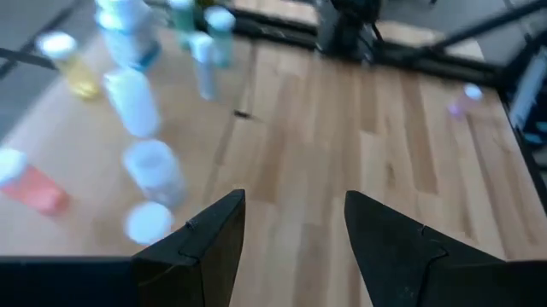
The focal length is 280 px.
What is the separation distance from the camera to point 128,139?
0.895ft

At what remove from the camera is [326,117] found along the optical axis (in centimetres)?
51.8

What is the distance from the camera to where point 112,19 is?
271 millimetres

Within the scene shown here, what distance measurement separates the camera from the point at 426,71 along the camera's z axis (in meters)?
0.613

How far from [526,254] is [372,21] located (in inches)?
19.05

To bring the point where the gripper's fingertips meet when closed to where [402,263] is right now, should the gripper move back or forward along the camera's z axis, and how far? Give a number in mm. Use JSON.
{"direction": "back", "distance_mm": 39}

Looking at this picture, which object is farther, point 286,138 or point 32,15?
point 32,15

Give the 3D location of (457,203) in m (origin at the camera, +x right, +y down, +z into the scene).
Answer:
(0.298, 0.077, 0.449)

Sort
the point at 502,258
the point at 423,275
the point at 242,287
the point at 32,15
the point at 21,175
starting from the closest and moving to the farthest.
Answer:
the point at 423,275 → the point at 21,175 → the point at 242,287 → the point at 502,258 → the point at 32,15

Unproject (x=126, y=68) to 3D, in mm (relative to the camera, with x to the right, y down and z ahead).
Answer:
(-172, -101, 316)

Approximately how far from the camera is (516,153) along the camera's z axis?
1.720 ft

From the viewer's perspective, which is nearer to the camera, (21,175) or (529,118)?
(21,175)

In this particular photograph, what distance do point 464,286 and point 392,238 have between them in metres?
0.023

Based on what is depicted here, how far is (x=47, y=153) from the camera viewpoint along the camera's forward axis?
0.254 metres

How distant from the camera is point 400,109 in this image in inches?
21.74

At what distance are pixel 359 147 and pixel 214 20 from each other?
12.41 inches

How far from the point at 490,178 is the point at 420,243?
0.543m

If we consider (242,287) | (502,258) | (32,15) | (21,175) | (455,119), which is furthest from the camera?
(32,15)

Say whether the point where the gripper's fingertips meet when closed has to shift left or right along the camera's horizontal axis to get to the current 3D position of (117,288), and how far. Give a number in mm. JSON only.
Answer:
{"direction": "left", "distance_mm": 30}

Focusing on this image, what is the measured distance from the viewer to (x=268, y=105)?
518mm

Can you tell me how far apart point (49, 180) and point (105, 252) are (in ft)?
0.256

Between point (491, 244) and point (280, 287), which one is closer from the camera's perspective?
point (280, 287)

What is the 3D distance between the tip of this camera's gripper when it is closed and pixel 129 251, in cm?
17.7

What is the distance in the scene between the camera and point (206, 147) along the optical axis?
0.279 meters

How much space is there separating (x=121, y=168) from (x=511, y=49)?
2.456 feet

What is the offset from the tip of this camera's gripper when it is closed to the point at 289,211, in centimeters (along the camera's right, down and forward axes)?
(1.0, 6.3, 30.0)

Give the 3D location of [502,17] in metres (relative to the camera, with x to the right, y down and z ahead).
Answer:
(0.413, -0.253, 0.499)
